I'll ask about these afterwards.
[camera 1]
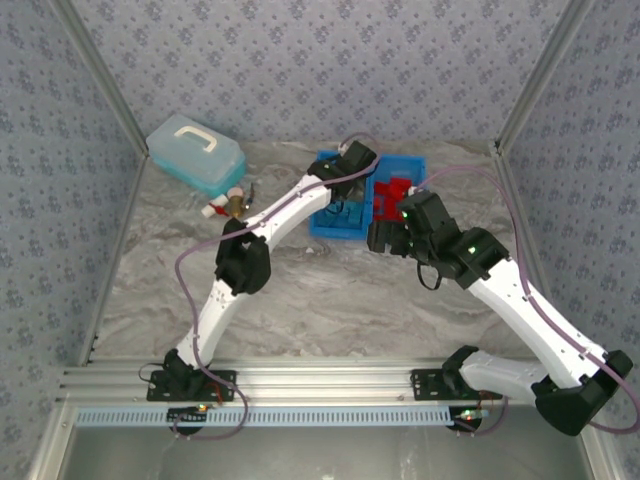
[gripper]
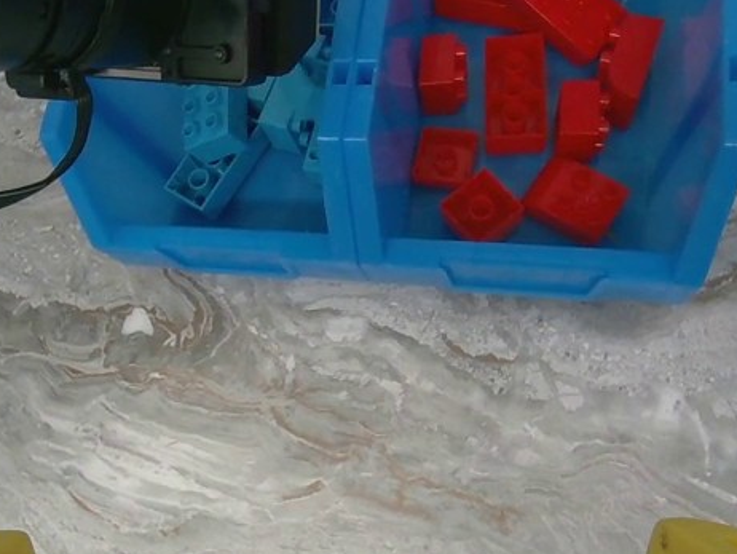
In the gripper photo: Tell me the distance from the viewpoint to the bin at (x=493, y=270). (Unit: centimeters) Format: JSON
{"result_cm": 29.6}
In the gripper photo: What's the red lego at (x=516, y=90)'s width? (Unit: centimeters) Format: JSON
{"result_cm": 3.3}
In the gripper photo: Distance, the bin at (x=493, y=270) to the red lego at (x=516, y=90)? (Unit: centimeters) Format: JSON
{"result_cm": 12.0}
